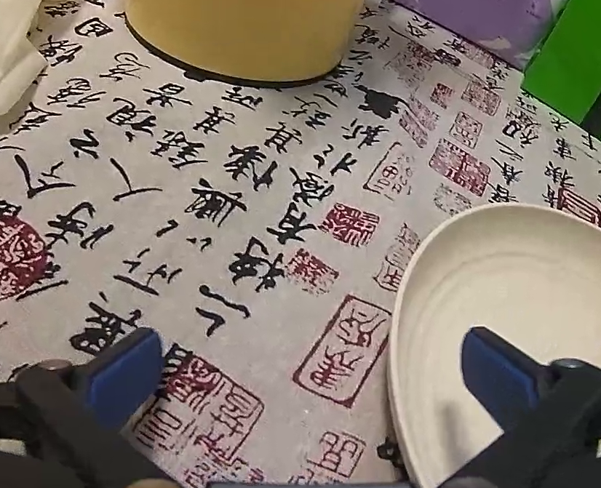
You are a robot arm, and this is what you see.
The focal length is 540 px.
Q1. distance from camera to point 566,152? In centimetres, please. Digits only.
A1. 34.5

Q2. Estimate the camera's range to point 496,348. In centimetres, please. Digits only.
A2. 12.6

Q3. Is it point 596,41 or point 271,221 that's farther from the camera?
A3. point 596,41

Q4. How much distance lies between point 496,348 and point 596,41, point to point? In centimetres, please. Digits only.
A4. 34.1

